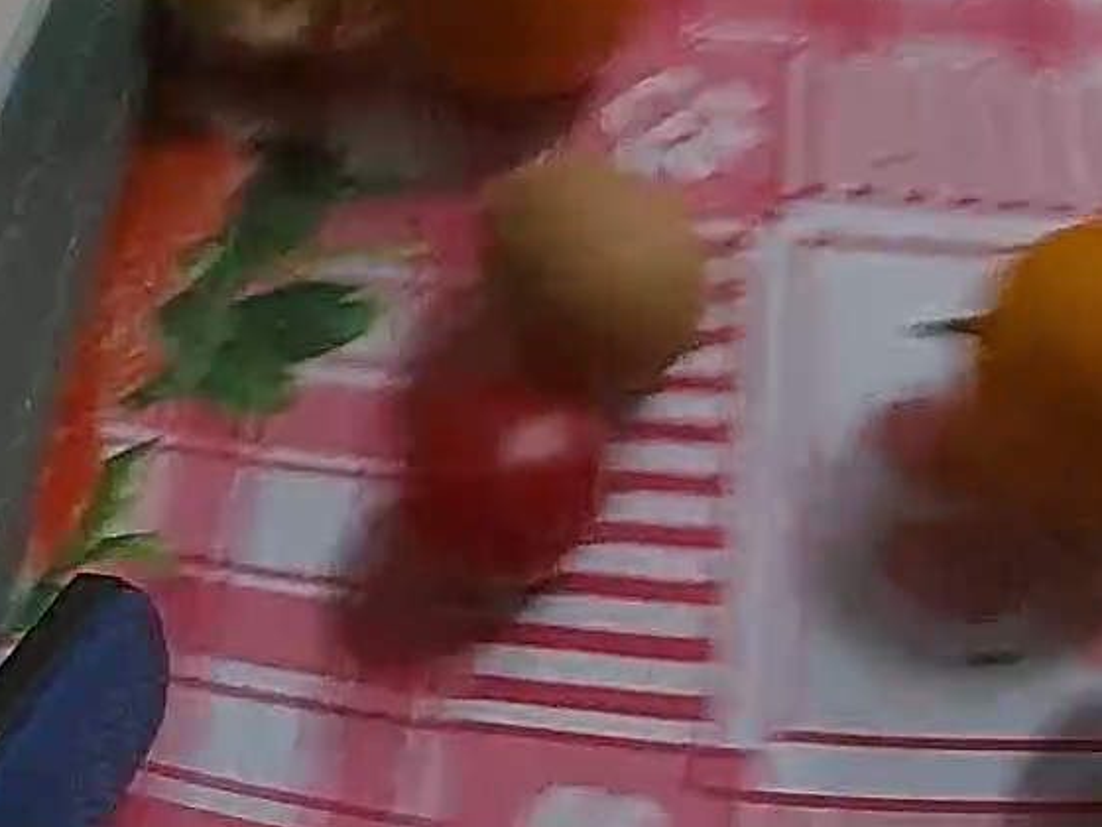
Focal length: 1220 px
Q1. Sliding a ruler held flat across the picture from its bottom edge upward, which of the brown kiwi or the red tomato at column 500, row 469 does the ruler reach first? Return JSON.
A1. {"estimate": "the red tomato"}

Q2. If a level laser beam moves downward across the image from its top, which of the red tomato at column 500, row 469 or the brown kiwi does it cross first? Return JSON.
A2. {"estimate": "the brown kiwi"}

